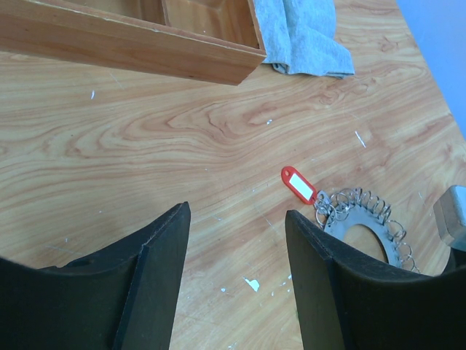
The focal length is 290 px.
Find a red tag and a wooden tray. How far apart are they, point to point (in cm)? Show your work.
Red tag: at (292, 178), depth ≈ 28.9 cm
Wooden tray: at (207, 40), depth ≈ 21.4 cm
Offset in the image plane ≈ 13.0 cm
Depth offset = 28.9 − 21.4 = 7.5 cm
Distance = √(offset in the image plane² + depth offset²) = √(13.0² + 7.5²) = 15.0 cm
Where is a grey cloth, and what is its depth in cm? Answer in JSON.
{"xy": [296, 27], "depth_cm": 32.6}
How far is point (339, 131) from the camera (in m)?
0.360
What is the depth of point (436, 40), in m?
0.617
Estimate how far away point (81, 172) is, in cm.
18.8
